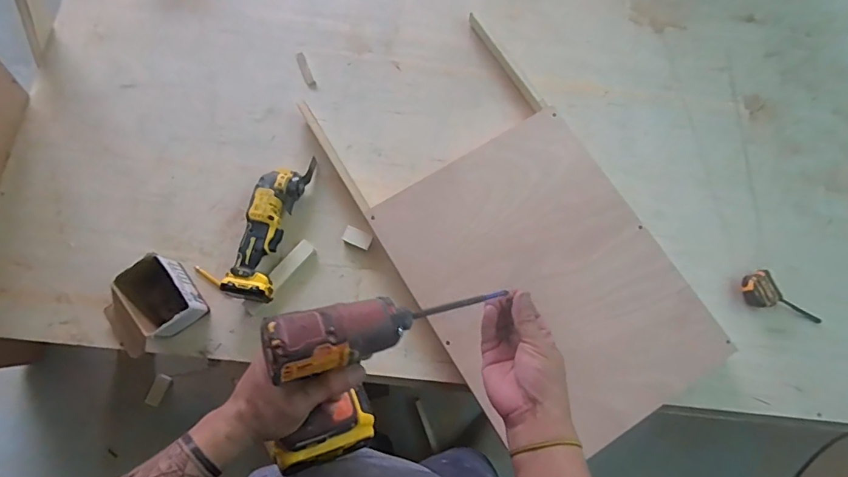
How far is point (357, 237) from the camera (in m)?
0.93
